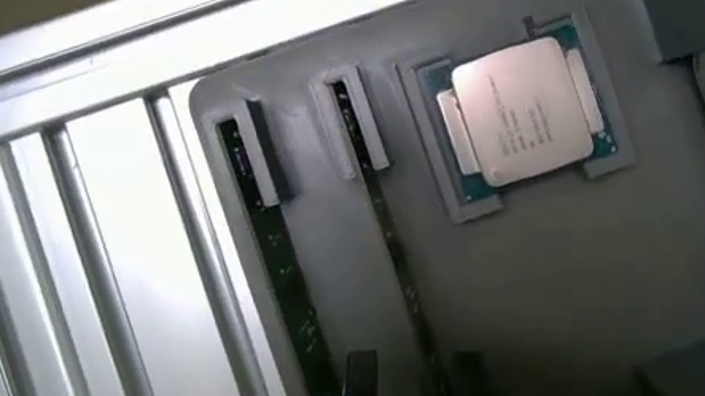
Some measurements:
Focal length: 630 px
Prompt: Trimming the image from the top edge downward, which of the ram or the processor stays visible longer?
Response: the ram

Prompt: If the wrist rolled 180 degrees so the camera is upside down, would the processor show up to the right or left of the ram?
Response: left

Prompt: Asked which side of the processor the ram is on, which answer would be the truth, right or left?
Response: left

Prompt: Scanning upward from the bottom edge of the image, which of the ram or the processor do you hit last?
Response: the processor

